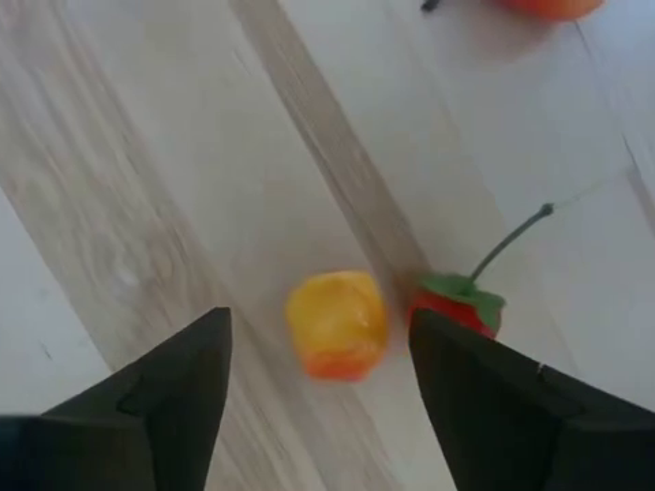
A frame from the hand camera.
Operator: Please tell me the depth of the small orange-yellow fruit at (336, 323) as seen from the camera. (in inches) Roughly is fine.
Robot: The camera is 5 inches from the small orange-yellow fruit at (336, 323).
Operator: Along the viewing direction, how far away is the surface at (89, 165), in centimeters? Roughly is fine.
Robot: It's about 13 centimeters away.
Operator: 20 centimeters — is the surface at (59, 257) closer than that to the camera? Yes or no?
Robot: yes
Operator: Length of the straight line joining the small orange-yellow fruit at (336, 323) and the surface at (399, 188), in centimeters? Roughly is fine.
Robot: Somewhere around 5 centimeters.
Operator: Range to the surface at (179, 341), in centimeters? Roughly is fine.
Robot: Around 8 centimeters.
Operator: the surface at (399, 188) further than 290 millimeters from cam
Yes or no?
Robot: no
